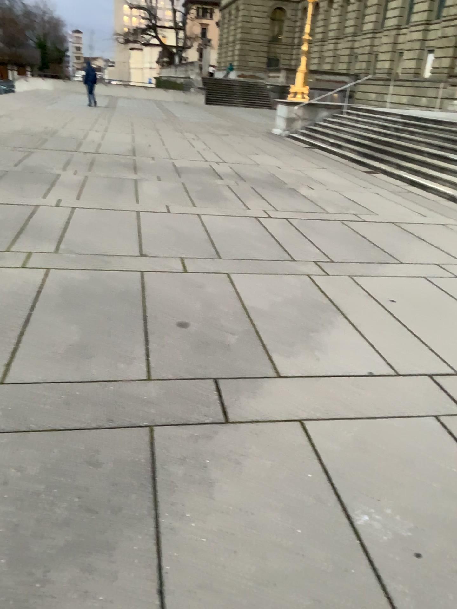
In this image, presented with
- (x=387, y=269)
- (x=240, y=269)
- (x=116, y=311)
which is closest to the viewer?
(x=116, y=311)

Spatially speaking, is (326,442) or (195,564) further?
(326,442)

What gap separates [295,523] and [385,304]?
249 centimetres

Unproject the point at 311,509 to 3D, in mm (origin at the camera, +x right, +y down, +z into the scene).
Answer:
(333, 836, 1995)

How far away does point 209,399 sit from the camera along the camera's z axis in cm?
264

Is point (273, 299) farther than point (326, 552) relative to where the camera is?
Yes

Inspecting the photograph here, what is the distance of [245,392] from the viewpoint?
2.73 metres

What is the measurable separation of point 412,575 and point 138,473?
1092 mm

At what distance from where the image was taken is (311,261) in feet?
16.0

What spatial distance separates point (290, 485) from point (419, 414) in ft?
3.16

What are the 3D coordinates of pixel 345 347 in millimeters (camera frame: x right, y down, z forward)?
(770, 324, 3303)

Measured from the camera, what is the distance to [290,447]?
7.66ft

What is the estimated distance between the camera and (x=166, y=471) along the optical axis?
6.94 ft

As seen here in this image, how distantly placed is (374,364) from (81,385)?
175cm

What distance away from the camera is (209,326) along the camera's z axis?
11.2 ft

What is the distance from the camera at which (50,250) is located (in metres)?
4.55

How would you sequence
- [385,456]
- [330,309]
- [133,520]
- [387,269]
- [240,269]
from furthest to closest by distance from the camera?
[387,269] > [240,269] > [330,309] > [385,456] > [133,520]

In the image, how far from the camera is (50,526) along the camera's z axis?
5.93 feet

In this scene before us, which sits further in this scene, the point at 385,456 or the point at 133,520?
the point at 385,456

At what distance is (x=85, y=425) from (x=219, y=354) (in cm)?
99

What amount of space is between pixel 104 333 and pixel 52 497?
1381 mm

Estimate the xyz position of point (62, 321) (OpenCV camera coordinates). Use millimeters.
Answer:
(-1081, 152, 3289)

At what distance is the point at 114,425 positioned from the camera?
2365 millimetres
